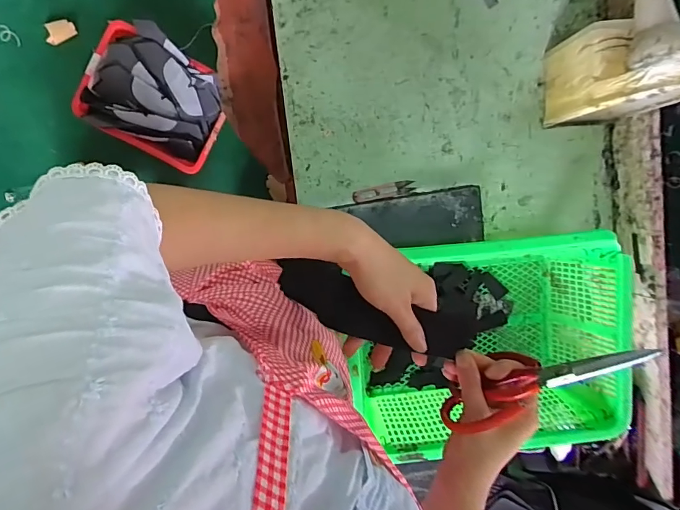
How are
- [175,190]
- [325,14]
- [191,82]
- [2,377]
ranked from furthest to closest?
[191,82] → [325,14] → [175,190] → [2,377]

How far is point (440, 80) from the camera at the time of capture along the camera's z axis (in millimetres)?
728

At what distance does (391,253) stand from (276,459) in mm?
194

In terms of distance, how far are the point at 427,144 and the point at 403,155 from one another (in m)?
0.044

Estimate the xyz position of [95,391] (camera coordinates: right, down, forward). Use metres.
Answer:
(-0.084, 0.047, 0.144)

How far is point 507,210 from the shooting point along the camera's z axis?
784 millimetres

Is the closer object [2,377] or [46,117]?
[2,377]

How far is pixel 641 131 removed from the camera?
2.425ft

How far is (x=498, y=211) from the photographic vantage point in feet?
2.554

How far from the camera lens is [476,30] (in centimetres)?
72.7

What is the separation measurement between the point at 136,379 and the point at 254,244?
182 millimetres

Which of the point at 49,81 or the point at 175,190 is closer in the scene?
the point at 175,190

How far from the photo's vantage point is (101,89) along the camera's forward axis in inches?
47.81

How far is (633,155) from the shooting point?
2.511ft

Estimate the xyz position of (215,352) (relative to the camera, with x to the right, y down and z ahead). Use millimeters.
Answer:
(-77, 60, 265)

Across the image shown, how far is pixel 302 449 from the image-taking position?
249 mm

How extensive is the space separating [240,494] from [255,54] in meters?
0.651

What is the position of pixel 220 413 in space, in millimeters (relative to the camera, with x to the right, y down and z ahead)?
(-60, 79, 214)

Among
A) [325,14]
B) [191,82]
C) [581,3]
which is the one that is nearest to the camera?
[325,14]

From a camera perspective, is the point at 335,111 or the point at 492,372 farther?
the point at 335,111

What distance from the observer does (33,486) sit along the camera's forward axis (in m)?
0.115

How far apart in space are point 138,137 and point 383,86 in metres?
0.877

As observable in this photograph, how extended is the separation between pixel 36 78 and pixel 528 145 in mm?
1422
